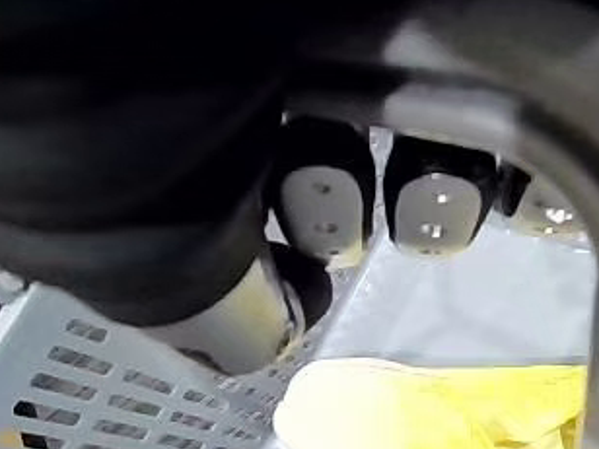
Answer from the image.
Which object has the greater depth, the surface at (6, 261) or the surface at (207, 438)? surface at (207, 438)
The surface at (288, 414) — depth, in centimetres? 35.0
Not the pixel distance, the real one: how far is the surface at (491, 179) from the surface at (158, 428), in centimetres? 27.9
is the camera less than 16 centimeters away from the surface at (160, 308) yes
